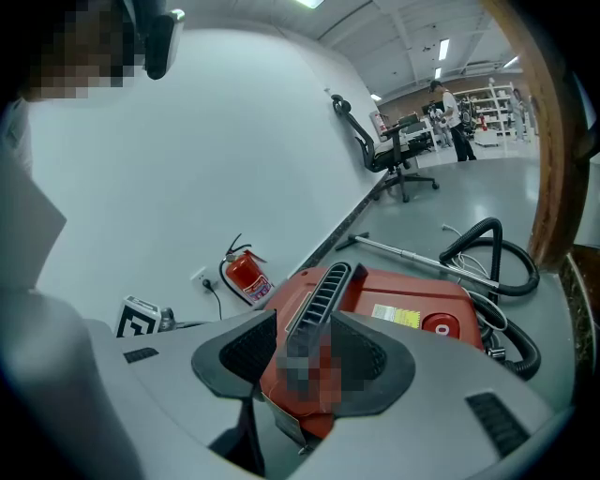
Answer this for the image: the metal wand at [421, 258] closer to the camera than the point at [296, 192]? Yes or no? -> Yes.
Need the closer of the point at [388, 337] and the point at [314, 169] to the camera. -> The point at [388, 337].
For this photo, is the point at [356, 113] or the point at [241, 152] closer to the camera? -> The point at [241, 152].
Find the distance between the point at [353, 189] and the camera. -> ~125.4 cm.
